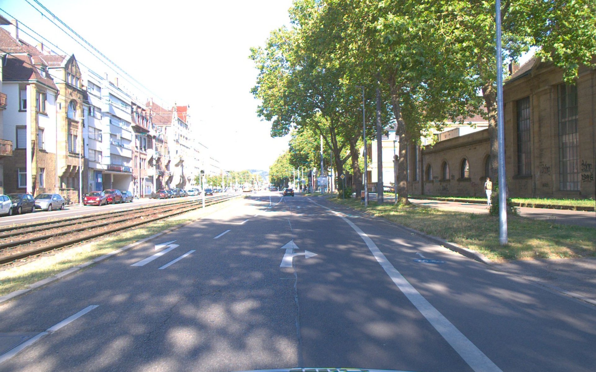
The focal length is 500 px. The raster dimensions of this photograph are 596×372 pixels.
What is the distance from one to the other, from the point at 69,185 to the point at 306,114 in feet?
95.3

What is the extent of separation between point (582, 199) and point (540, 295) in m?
23.5

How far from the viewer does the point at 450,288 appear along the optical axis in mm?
8365

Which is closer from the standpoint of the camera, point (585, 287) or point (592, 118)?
point (585, 287)

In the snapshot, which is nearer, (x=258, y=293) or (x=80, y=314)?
(x=80, y=314)

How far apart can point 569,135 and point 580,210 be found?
8.53 meters

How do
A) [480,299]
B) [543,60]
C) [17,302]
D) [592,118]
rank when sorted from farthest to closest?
[592,118], [543,60], [480,299], [17,302]

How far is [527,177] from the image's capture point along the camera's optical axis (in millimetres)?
34455

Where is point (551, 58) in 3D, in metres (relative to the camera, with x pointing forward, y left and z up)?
(15.48, -7.66, 3.67)

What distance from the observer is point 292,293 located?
761 cm

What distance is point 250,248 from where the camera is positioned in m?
13.7

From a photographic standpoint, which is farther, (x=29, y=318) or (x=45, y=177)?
(x=45, y=177)

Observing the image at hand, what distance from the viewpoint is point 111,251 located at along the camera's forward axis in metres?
12.4

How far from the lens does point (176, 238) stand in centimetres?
1636

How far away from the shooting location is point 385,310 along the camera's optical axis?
668 cm

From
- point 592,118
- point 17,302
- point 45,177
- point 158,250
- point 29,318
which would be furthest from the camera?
point 45,177

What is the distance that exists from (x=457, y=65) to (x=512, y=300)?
9516 mm

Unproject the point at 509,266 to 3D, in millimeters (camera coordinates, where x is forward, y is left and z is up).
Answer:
(10762, -4434, -1712)

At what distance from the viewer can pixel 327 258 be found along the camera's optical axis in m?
11.8

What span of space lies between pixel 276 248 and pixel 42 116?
4575 centimetres

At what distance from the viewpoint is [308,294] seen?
7.59 metres

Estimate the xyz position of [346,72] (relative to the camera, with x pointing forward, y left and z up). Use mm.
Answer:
(20790, -1803, 4386)

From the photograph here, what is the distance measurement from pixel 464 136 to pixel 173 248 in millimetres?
37355
